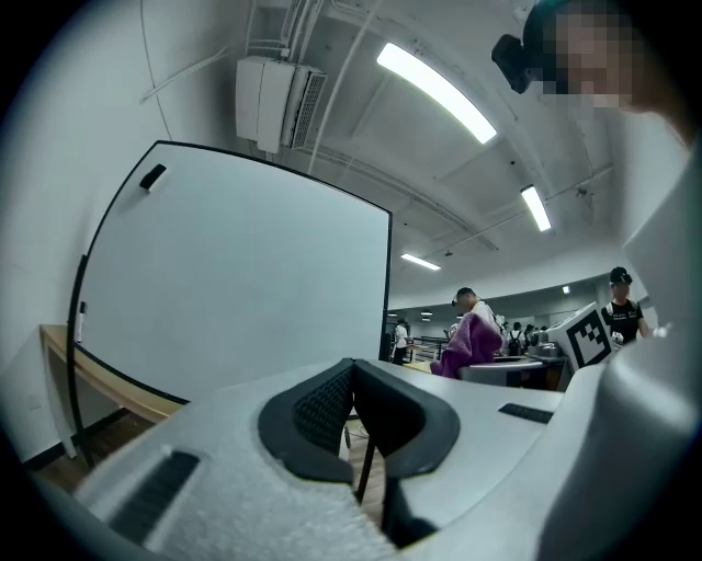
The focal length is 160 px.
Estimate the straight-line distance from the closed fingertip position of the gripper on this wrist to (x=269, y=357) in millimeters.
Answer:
454

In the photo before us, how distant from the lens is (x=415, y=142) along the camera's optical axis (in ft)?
5.724

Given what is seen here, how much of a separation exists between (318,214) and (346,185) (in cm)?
266.9

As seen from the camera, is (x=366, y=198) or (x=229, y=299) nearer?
(x=229, y=299)

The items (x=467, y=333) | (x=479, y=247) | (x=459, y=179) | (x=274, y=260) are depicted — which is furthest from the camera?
(x=479, y=247)

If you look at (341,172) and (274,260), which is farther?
(341,172)

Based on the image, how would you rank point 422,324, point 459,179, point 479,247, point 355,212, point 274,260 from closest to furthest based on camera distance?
point 274,260
point 355,212
point 459,179
point 479,247
point 422,324

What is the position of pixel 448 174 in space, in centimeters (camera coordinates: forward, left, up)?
(207.5, -148.4, 156.8)

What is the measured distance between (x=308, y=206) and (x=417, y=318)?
5923 millimetres

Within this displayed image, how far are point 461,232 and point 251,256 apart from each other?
4.221 m

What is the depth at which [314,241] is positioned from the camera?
57.8cm

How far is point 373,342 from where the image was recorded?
23.18 inches

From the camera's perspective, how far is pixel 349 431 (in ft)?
1.483

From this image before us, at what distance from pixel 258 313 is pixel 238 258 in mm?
184

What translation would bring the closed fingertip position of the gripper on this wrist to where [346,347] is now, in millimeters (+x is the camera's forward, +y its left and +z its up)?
(433, 23, -189)

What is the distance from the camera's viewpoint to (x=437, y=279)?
4.892 m

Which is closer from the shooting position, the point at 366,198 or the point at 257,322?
the point at 257,322

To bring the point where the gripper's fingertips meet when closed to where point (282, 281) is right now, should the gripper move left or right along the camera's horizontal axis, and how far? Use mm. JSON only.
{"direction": "left", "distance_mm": 223}

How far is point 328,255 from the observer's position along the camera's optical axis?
59.1cm

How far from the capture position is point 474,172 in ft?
6.185

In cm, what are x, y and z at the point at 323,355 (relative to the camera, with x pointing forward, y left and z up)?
(50.6, 8.9, -25.5)

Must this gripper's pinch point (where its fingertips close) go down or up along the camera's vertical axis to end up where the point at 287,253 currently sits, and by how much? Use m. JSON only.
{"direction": "up", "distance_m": 0.133}

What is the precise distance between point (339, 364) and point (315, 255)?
1.649ft

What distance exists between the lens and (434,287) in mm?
4934

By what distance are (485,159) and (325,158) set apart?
2281mm

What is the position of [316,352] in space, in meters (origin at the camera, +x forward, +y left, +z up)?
(0.500, 0.109, -0.241)

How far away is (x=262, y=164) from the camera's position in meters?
0.541
